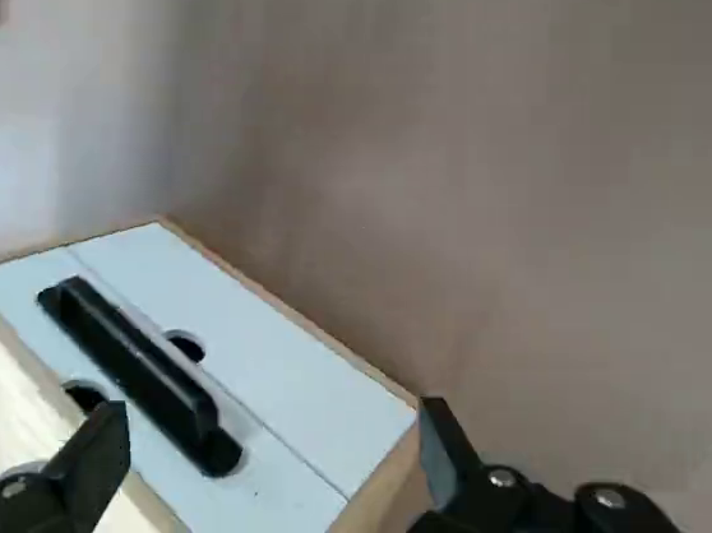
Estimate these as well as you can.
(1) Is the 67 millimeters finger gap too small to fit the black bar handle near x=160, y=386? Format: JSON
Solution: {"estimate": false}
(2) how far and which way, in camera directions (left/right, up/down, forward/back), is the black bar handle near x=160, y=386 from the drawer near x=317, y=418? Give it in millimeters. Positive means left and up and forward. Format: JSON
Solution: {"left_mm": 100, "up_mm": 29, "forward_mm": -24}
